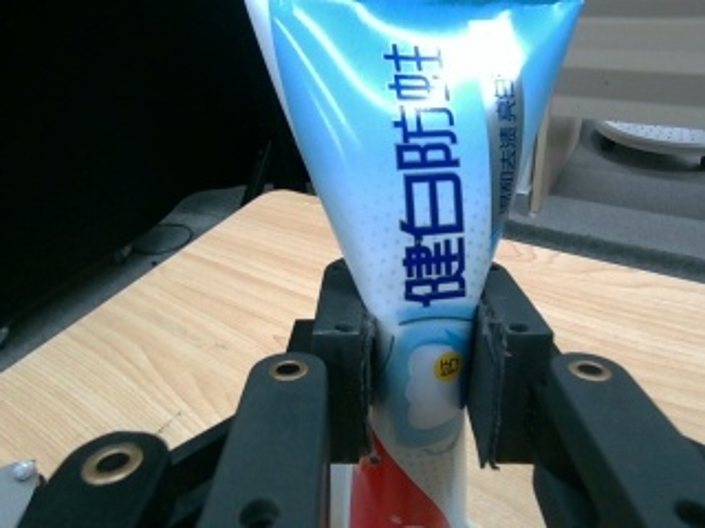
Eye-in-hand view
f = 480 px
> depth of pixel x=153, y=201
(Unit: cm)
In this image, the depth of pixel x=153, y=201 is roughly 157.0 cm.
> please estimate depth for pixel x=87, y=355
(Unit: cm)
Pixel x=87, y=355 has a depth from the camera of 36.3 cm.
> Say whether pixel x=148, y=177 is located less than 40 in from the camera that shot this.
No.
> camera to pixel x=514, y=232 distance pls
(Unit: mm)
The camera is separated from pixel x=514, y=232 by 1484 mm.
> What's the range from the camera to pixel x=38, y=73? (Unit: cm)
Pixel x=38, y=73 appears at a camera distance of 115.4 cm.
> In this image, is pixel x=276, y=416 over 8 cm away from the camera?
No.
